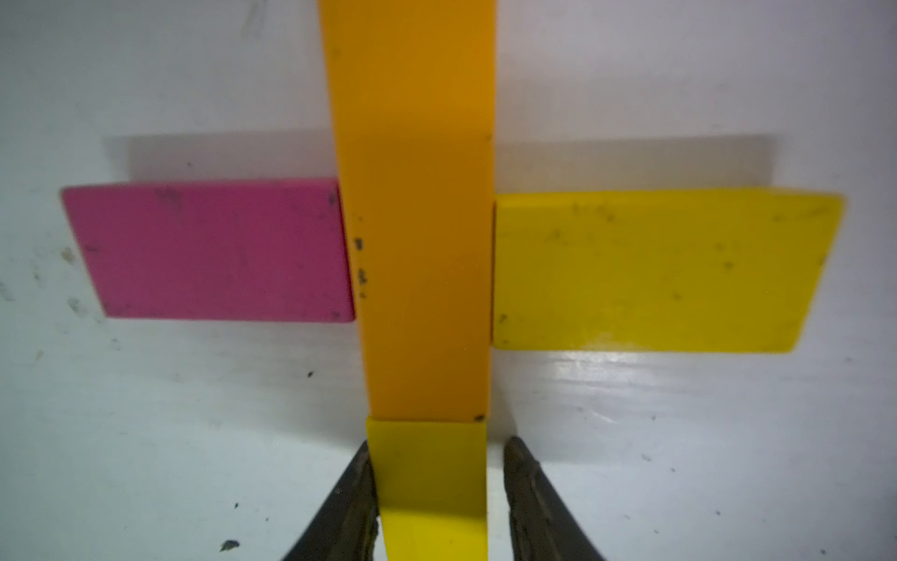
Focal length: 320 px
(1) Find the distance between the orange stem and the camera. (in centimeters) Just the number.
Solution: 6.1
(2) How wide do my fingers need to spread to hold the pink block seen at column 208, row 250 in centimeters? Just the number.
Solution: 2.9
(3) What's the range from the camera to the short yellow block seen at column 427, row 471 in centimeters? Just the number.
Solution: 8.0
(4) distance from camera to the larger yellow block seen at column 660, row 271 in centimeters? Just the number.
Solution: 6.1
